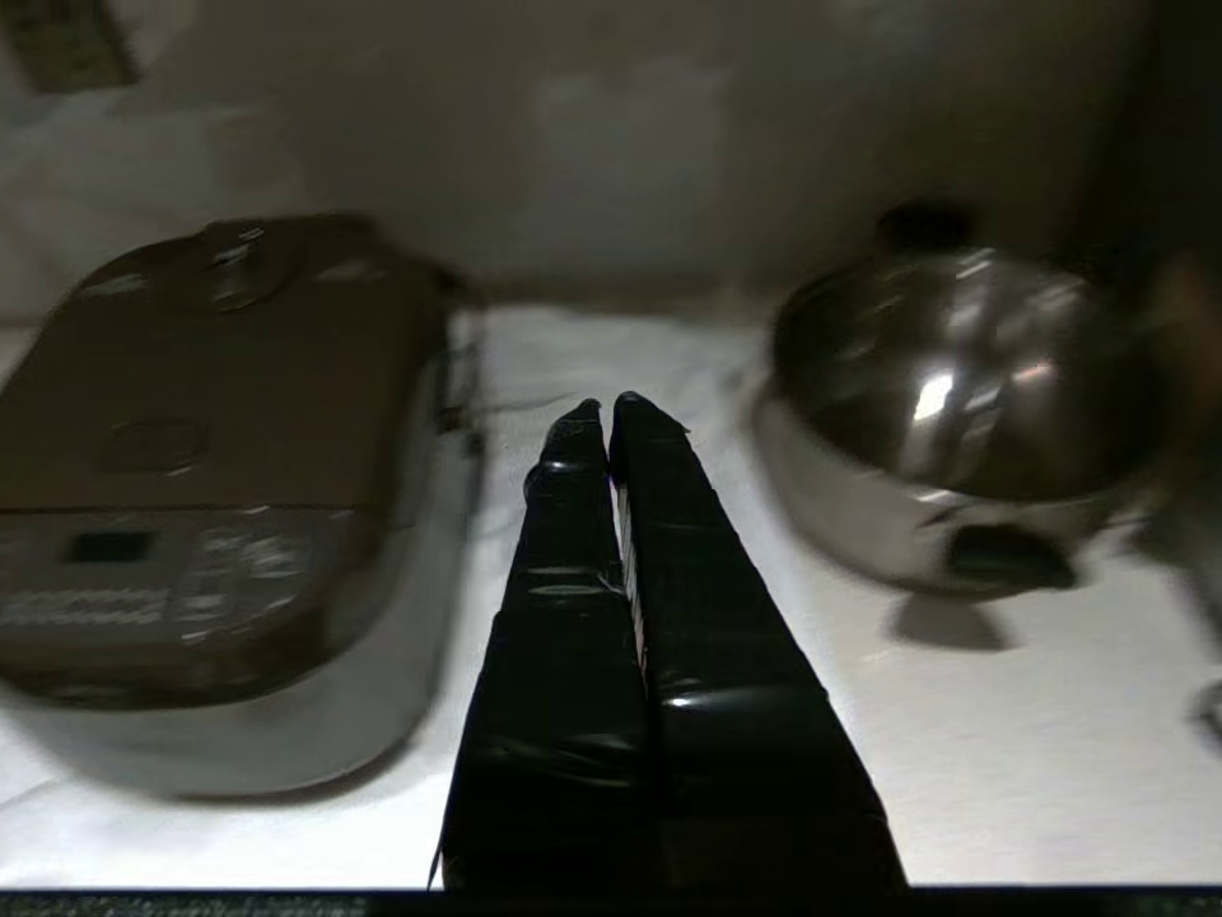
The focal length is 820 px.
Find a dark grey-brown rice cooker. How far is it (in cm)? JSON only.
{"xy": [183, 564], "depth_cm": 37.2}
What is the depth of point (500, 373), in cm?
69.9
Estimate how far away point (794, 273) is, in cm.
74.7
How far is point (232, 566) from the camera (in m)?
0.369
